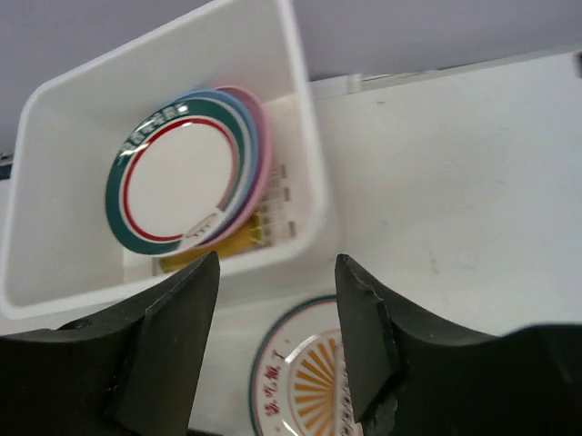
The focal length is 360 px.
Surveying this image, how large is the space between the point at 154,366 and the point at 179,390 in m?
0.022

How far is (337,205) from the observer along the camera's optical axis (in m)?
0.429

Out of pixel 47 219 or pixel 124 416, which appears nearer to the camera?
pixel 124 416

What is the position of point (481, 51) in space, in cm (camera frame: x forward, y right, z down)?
(42.0, 22.7, -20.6)

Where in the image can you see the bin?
(305, 154)

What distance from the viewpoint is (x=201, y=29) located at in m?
0.366

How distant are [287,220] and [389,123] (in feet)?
0.570

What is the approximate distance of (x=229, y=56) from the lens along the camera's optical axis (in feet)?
1.312

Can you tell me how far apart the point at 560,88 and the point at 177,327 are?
0.460 metres

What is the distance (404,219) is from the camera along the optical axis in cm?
39.6

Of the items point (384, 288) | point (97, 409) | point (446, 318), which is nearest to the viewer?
point (97, 409)

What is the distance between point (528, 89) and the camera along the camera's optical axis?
1.280 feet

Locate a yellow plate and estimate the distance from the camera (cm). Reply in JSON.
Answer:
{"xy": [240, 241], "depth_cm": 39.2}

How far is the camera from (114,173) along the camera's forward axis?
1.443 feet

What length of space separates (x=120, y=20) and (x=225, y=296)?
1.143 ft

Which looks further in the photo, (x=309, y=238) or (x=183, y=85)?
(x=183, y=85)

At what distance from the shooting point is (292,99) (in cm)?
46.5

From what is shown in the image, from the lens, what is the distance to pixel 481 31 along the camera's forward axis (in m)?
0.396

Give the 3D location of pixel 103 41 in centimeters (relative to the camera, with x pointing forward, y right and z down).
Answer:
(43.7, -23.3, -22.6)
